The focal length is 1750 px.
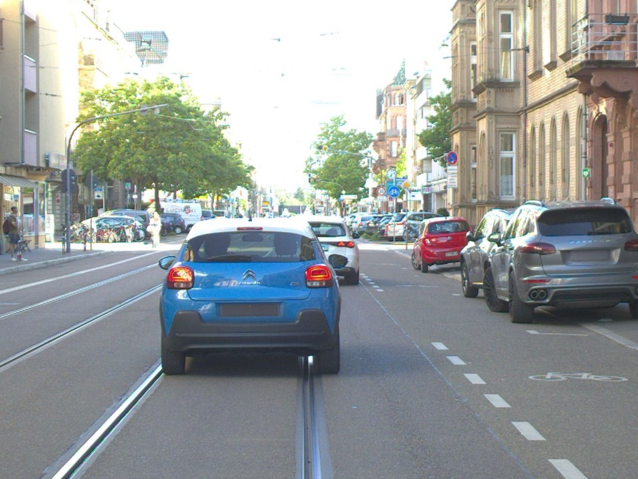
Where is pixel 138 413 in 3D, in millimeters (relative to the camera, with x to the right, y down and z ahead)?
(-1395, 1336, 13493)

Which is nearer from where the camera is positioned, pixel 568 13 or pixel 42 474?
pixel 42 474

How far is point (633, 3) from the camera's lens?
38.3 meters

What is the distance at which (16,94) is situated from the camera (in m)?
63.8

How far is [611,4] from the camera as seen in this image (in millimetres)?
40679

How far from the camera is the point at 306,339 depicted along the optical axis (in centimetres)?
1558

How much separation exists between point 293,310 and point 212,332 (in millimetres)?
759

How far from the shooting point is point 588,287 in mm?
23546

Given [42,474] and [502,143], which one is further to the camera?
[502,143]

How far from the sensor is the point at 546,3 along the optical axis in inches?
2031

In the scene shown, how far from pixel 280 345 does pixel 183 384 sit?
38.0 inches

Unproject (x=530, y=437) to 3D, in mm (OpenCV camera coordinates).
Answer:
(1464, 1357, 12079)

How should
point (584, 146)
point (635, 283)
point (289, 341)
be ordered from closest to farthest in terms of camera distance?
point (289, 341)
point (635, 283)
point (584, 146)

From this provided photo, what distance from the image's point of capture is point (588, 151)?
145ft

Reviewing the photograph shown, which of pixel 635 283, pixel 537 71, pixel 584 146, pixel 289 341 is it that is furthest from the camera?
pixel 537 71

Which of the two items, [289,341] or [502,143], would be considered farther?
[502,143]

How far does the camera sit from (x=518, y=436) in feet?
39.5

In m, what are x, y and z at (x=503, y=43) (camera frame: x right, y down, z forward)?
(5.71, -6.00, 53.91)

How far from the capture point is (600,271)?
23.6 m

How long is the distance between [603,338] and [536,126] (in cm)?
3279

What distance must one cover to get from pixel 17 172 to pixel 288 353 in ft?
160

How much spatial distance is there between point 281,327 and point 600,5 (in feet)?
89.9

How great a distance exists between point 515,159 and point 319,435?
42368mm
